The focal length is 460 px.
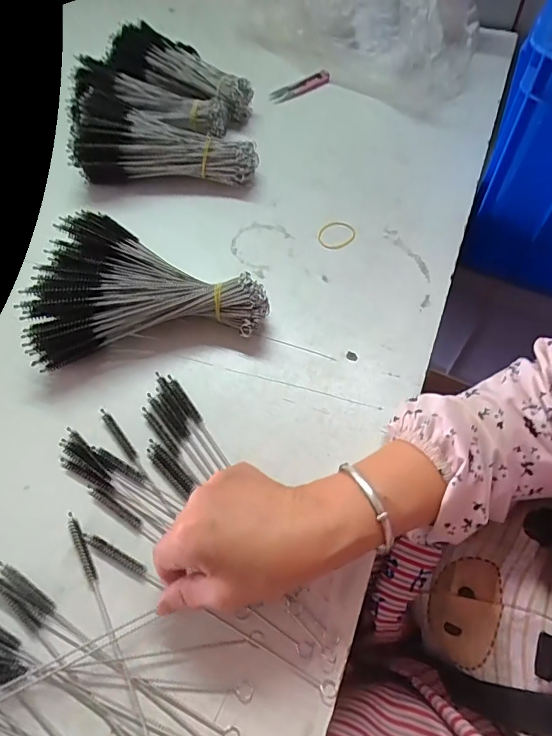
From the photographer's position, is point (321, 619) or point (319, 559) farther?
point (321, 619)

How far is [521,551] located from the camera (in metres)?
0.330

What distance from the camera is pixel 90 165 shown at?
525mm

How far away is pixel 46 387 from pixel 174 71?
45.8 cm

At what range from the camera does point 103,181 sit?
1.764 feet

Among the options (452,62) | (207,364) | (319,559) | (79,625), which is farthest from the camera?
(452,62)

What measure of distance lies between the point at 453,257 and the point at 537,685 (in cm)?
37.2

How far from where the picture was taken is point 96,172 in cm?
53.1

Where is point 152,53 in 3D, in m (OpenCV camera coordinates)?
(-0.161, -0.411, 0.595)

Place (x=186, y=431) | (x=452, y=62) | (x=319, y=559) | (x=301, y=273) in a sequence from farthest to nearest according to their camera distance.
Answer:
(x=452, y=62), (x=301, y=273), (x=186, y=431), (x=319, y=559)

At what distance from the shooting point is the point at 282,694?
0.282m

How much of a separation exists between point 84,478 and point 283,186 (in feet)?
1.306

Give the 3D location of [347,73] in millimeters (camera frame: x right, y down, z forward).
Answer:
(104, -430, 666)

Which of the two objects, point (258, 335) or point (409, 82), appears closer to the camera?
point (258, 335)

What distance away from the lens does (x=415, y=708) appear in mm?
333

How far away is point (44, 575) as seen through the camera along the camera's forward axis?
12.43 inches

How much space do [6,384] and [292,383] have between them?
0.251 meters

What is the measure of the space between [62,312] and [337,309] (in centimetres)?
24.4

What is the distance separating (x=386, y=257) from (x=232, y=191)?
7.79 inches

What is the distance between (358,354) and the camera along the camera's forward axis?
1.363 feet

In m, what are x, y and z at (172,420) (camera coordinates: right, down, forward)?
(-0.086, 0.043, 0.378)

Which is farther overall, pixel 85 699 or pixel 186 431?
pixel 186 431

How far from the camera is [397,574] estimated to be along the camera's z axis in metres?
0.356
